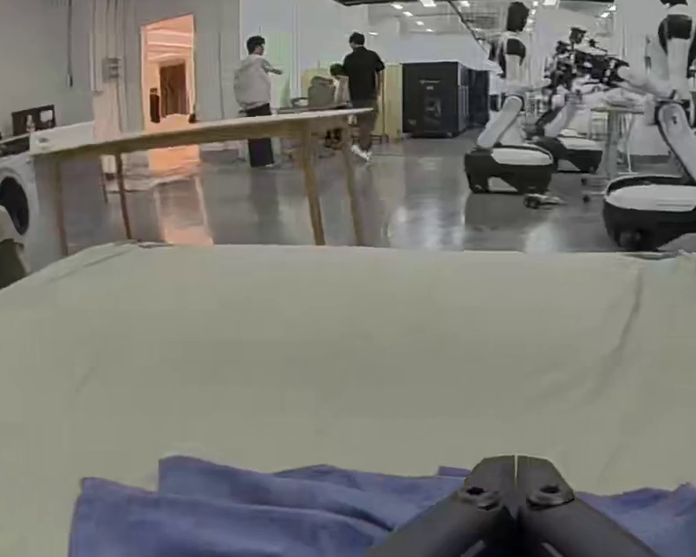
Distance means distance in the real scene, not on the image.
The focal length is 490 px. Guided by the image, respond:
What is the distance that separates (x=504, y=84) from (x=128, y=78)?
664.2 centimetres

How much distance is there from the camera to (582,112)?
14.501 ft

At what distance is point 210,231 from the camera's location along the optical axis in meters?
3.79

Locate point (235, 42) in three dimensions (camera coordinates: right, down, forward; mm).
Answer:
(-1854, -3343, 6751)

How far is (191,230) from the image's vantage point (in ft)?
12.81

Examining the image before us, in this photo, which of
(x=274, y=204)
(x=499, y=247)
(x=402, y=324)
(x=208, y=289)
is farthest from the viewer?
(x=274, y=204)

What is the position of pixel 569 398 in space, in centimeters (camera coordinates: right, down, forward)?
(24.1, 13.8, 49.9)

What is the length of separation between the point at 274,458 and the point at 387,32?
8.55 m

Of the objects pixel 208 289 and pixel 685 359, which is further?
pixel 208 289

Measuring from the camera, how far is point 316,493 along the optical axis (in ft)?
1.36

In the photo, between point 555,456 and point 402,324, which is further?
point 402,324

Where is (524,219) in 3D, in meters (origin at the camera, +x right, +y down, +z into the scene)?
(1.134, -0.385, 3.021)

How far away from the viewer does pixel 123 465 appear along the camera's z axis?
49.1cm

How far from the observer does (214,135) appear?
2012 millimetres

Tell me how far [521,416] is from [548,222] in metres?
2.70

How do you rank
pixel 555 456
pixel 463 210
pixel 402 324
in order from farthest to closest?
pixel 463 210 > pixel 402 324 > pixel 555 456

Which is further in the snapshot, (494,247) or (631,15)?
(631,15)

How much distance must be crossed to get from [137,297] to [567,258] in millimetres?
893

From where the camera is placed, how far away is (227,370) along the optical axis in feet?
2.19

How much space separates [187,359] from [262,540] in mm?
375

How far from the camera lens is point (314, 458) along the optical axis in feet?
1.56

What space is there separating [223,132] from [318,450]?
1.76 metres

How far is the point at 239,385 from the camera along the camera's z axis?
2.057 feet
